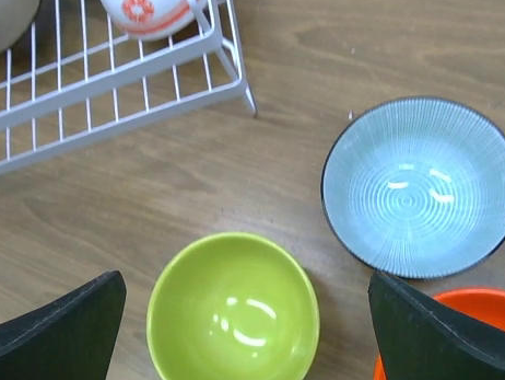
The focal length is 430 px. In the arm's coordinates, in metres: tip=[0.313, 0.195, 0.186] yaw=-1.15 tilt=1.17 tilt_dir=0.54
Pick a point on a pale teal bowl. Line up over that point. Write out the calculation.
Pale teal bowl: at (421, 185)
Where the gripper would land: (305, 312)
Gap right in the image ≈ 0.079 m
Gap up in the image ≈ 0.085 m
Image right, in the arm's axes = (cos(yaw), sin(yaw)) = (cos(-1.15), sin(-1.15)) = (0.408, -0.913)
Image up, in the arm's axes = (-sin(yaw), cos(yaw)) = (0.913, 0.408)
Move = gap right × image right + gap up × image up = 0.079 × (0.408, -0.913) + 0.085 × (0.913, 0.408) = (0.110, -0.037) m
Goal = tip + move = (0.313, 0.195) + (0.110, -0.037) = (0.423, 0.158) m
Distance to move = √(0.110² + (-0.037)²) = 0.116 m
Lined up before the move (within 0.02 m)? 0.116 ≥ 0.02, so no
